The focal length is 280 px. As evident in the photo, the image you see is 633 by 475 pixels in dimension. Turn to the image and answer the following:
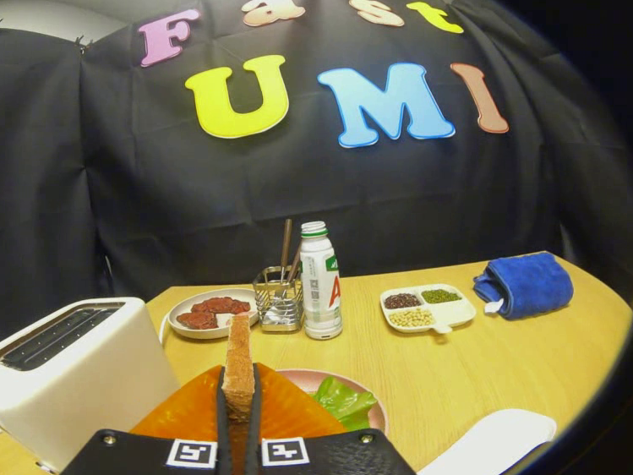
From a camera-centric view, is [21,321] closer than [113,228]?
Yes

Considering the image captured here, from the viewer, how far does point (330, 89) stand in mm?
710

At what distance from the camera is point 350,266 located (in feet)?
2.57

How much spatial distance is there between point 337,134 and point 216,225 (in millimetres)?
455

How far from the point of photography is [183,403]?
0.267 feet

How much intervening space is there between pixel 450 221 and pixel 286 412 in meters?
0.81

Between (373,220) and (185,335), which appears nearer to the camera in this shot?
(185,335)

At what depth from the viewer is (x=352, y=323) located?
47.9 centimetres

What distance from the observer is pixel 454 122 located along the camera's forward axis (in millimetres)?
713

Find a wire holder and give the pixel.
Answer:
(279, 302)

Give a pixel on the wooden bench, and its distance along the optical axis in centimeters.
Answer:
[454, 373], 29.3 centimeters

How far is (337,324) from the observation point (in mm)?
438

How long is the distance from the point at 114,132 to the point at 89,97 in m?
0.28

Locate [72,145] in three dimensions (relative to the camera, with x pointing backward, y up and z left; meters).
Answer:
(-0.637, 0.410, 0.814)

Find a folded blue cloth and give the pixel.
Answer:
(526, 283)

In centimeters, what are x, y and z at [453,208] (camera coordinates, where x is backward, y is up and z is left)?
(-76.3, 10.5, -42.2)

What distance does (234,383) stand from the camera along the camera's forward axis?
10.2cm

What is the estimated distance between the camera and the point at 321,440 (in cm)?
6.2

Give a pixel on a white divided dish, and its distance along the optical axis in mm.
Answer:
[428,308], 463 mm

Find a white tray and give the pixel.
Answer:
(484, 450)

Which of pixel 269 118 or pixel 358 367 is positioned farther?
pixel 269 118

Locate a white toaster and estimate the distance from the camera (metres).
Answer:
(74, 373), 0.114 metres

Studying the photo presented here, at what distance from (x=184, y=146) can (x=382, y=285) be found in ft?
2.29
